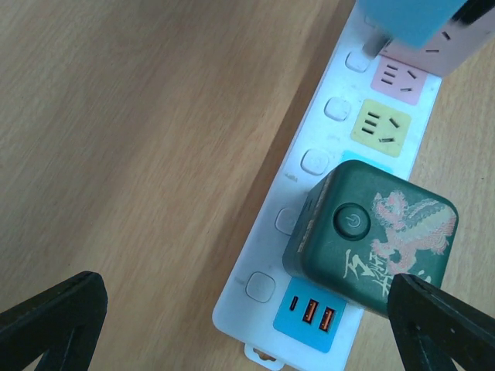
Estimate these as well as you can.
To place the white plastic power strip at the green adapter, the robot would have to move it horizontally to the right in the image.
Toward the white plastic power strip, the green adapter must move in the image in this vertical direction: down.
